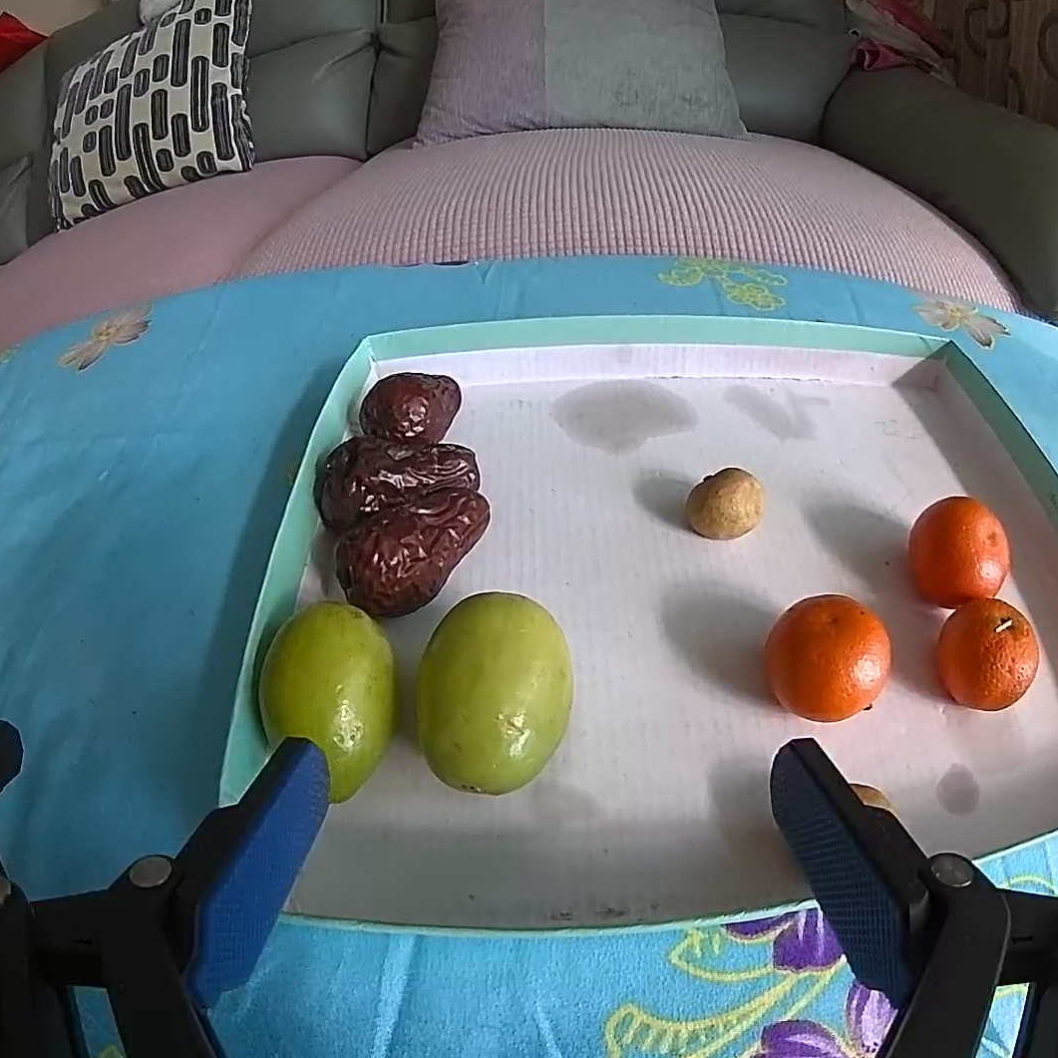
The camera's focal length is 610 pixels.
<question>Which way, closer to the camera or farther from it, must the pink cover at <556, 192> be carried to arrive at the small brown round fruit at <728, 503>?</question>
<answer>closer</answer>
<question>In the robot's view, is the small brown round fruit at <728, 503> wider than 6 cm? Return a boolean.</question>
<answer>false</answer>
<question>What displacement of the tray at <589, 422>, in camera-frame left/right, up/down and forward/back, would make it coincide with the small brown round fruit at <728, 503>? Answer in cm. Use signs: + is right and down and forward.</question>
<answer>(4.1, 3.9, -5.0)</answer>
<question>With the gripper camera view in mind, would the date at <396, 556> be narrower than 1.1 cm? Return a boolean.</question>
<answer>false</answer>
<question>which way does the small brown round fruit at <728, 503> move in the image to get to the pink cover at <556, 192>, up or down?</question>
<answer>up</answer>
<question>The small brown round fruit at <728, 503> is the destination. Which way should the pink cover at <556, 192> be pushed: left or right?</question>
<answer>right</answer>
<question>Taking the date as the reference, is the pink cover at <556, 192> closer or farther from the camera's point of view?</question>
<answer>farther</answer>
<question>The date doesn't move. Which way, right or left, does the pink cover at <556, 192> need to travel in the image to reach it?</question>
<answer>left</answer>
